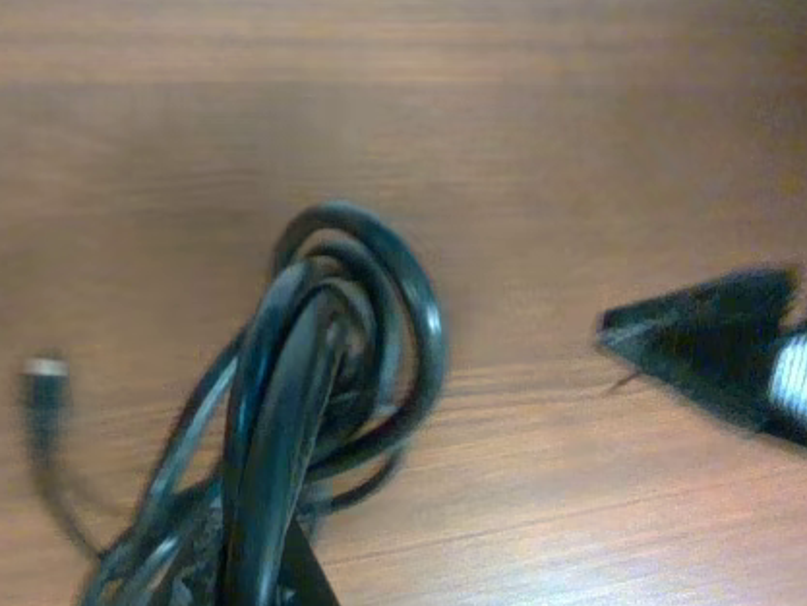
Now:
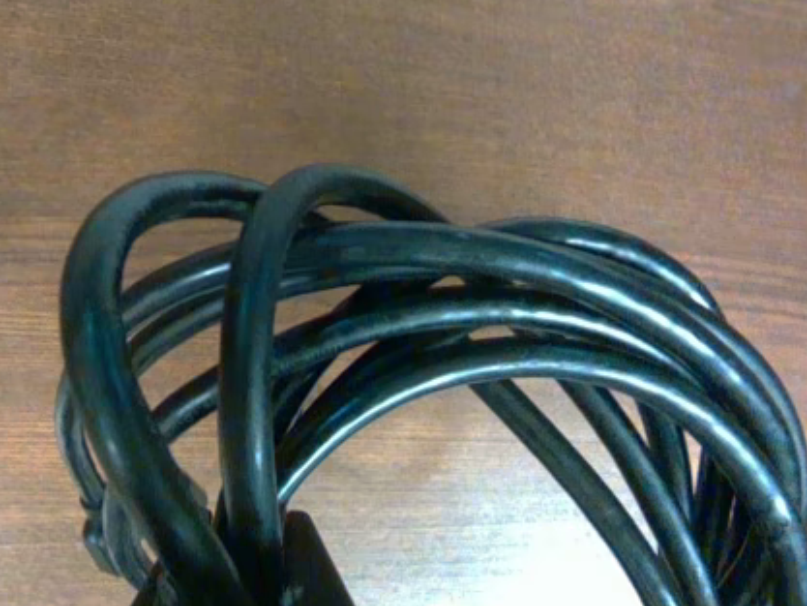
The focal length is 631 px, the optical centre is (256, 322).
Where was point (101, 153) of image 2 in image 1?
out of view
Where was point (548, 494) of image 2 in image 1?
[408, 599]
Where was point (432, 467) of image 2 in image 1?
hidden
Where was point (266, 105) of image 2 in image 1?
[96, 326]
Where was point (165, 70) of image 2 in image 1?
[11, 316]
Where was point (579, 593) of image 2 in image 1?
out of view
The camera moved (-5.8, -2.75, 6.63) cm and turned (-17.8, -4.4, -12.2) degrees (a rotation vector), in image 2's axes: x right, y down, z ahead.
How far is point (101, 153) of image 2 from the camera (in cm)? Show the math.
In image 1: out of view, so can't triangulate
Estimated depth ≈ 28.2 cm
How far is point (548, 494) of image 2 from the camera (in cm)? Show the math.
In image 1: (408, 599)
Lens distortion: small
With the camera's turn undone = (408, 599) rotated by (17.8, 4.4, 12.2) degrees = (406, 419)
Disparity in x = 406 − 548 = -142 px
Pixels from centre = 406 − 256 = 150 px
Depth = (focal length × move right − pixels from centre × move ahead) ÷ disparity = (631 × (-5.8) − 150 × 6.63) ÷ (-142) = (-3659.8 − 994.5) ÷ (-142) = -4654.3 ÷ (-142) = 32.8 cm
